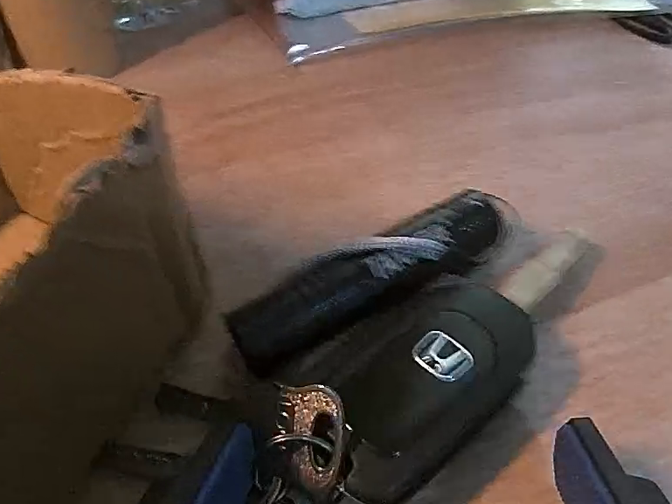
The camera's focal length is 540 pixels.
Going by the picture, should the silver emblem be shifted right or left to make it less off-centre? left
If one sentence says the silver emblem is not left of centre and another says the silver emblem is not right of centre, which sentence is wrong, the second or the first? the second
